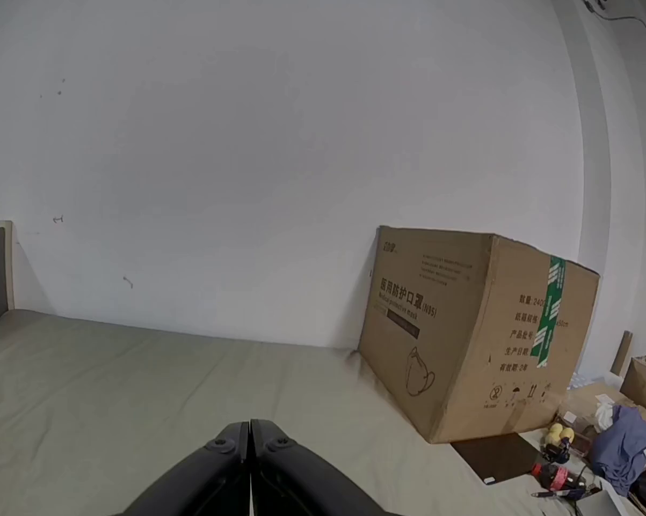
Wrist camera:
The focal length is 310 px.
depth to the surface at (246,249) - 106.7 cm
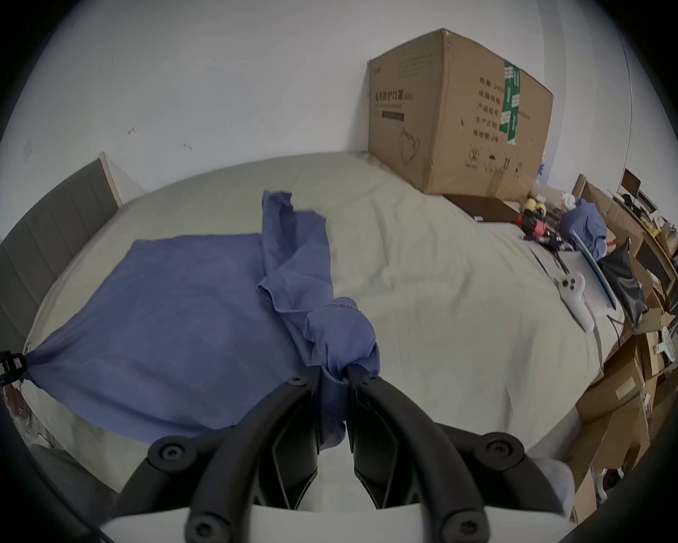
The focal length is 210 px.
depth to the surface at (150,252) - 34.7 cm
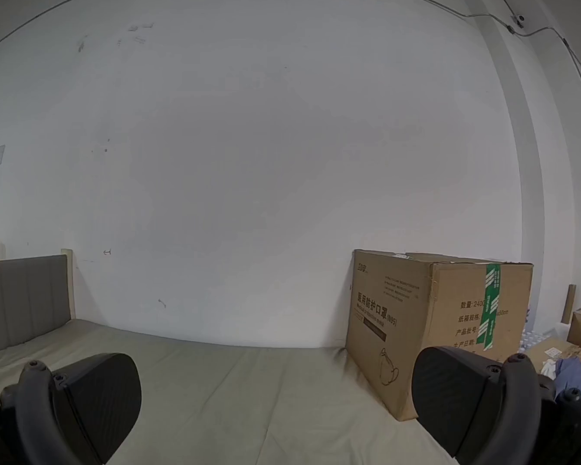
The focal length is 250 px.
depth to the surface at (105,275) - 103.9 cm
